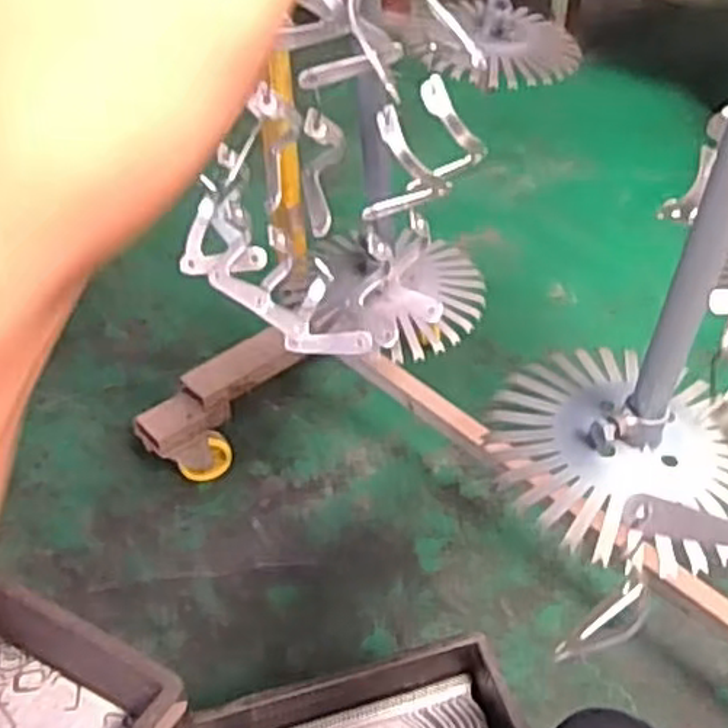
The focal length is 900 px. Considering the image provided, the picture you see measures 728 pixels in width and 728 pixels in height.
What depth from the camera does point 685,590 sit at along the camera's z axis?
966 mm

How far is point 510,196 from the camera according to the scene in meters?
1.903

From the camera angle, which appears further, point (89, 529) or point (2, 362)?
point (89, 529)

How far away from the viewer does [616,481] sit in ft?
1.914

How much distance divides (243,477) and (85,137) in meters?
1.206

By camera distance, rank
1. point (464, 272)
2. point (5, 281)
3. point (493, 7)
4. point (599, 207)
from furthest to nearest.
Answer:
point (599, 207)
point (493, 7)
point (464, 272)
point (5, 281)

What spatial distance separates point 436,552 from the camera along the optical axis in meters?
1.228

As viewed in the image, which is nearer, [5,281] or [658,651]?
[5,281]

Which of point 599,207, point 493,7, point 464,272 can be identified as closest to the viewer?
point 464,272

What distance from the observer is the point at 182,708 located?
697 millimetres

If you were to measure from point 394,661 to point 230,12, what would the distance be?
787 mm

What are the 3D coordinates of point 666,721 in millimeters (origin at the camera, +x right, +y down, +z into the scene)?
(373, 441, 1027)

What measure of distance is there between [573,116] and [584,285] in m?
0.722

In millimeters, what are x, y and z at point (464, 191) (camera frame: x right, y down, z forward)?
(213, -349, 1917)

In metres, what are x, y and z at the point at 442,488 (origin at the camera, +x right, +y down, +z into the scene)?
(0.118, 0.187, 1.317)

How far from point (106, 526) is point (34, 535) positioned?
0.307 feet

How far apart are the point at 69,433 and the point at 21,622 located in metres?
0.670

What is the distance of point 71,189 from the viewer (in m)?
0.149

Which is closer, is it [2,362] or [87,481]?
[2,362]

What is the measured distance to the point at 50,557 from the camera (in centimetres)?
124.0

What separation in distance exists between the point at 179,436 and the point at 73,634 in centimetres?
53.7

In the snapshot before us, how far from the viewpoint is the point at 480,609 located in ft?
3.799

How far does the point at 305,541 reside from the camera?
1.241m
